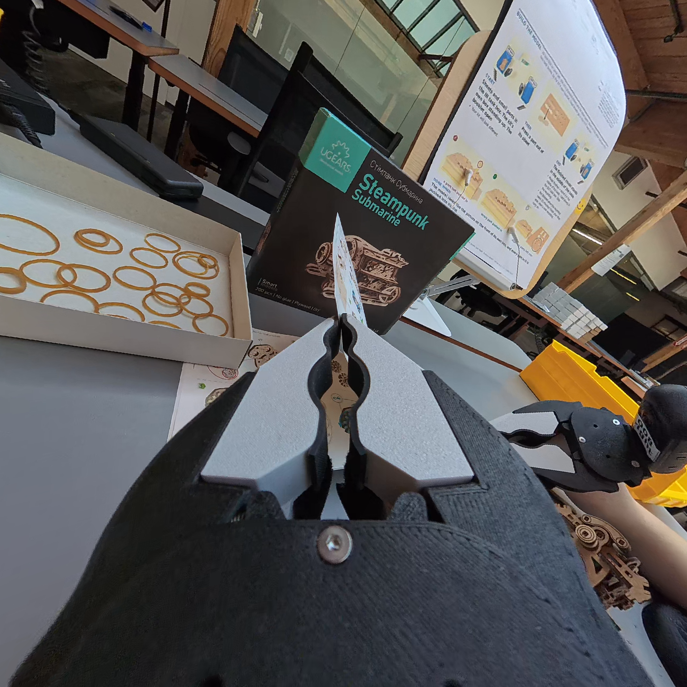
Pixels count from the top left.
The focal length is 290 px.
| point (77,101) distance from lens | 2.06 m |
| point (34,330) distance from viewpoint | 0.15 m |
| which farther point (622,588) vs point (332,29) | Point (332,29) |
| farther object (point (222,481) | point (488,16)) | Point (488,16) |
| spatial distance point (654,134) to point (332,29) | 4.28 m |
